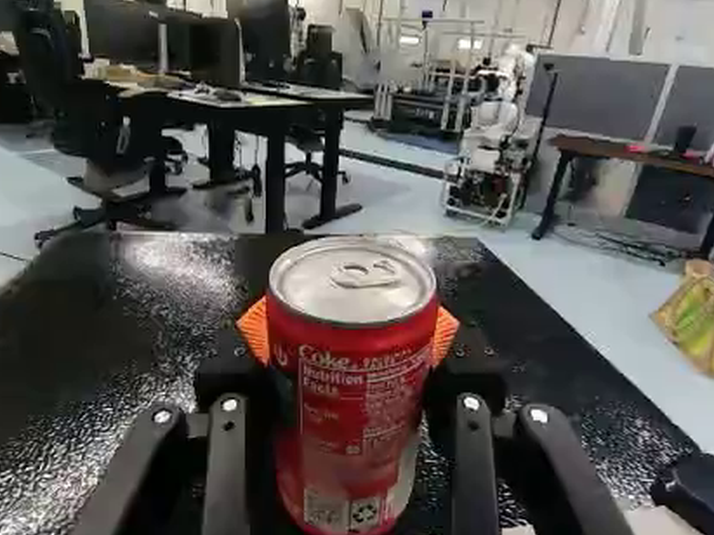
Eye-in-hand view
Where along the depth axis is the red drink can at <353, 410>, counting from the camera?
Maybe 13.3 cm.
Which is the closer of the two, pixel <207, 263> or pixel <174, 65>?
Pixel <207, 263> is the nearer one.
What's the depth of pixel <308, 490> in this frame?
About 15.4 cm.
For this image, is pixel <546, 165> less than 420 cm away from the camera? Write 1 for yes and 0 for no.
1
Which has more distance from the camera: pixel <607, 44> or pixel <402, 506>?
pixel <607, 44>
